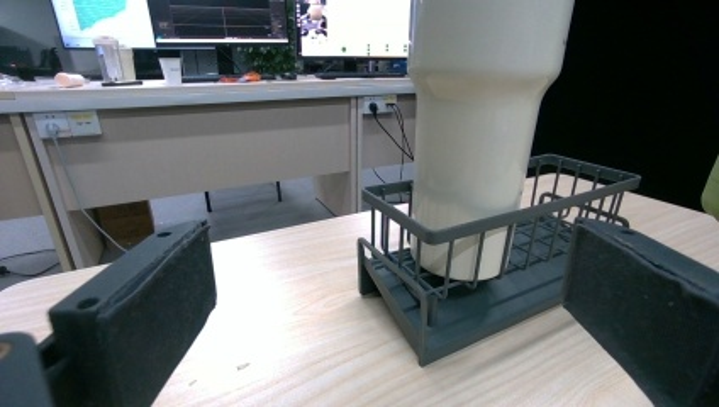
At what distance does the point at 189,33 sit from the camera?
1.63 meters

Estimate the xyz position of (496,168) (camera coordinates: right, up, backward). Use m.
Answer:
(0.088, 0.022, -0.236)

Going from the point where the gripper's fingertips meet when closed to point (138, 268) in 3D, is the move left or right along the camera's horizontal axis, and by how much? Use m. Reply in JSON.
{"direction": "left", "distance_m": 0.050}

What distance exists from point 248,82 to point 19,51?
363.1 cm

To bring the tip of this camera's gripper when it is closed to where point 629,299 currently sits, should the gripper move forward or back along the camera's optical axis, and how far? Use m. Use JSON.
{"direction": "back", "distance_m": 0.043}

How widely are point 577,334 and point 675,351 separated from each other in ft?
0.87

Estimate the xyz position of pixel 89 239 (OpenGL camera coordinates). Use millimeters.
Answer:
(-1111, -150, -1500)

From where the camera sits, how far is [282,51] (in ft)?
6.25

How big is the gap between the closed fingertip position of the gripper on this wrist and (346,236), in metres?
0.34

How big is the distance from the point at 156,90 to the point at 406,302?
1.35 metres

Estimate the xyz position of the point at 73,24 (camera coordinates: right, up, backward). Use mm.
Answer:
(-2757, 1729, -3524)

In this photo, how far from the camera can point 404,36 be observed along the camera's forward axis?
1988 millimetres

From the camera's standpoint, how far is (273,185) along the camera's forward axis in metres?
2.56

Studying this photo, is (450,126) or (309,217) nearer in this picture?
(450,126)

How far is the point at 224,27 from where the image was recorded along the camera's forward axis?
1.69 meters

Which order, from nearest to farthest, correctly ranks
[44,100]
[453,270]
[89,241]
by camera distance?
1. [453,270]
2. [44,100]
3. [89,241]

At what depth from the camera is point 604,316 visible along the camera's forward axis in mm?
77

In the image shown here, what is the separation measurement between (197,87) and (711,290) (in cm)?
153.3

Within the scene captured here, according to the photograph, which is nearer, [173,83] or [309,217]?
[173,83]

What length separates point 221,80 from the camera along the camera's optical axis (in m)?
1.55

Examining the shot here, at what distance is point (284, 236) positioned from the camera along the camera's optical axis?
44.6 centimetres

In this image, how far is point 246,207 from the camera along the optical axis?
7.192 feet

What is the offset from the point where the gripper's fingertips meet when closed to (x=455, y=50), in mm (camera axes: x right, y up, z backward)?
(45, 94, -94)

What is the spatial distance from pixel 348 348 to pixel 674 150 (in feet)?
3.10

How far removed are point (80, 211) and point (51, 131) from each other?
14.43 inches

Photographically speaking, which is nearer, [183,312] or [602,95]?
[183,312]

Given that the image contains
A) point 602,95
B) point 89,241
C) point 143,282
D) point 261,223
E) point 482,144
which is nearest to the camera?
point 143,282
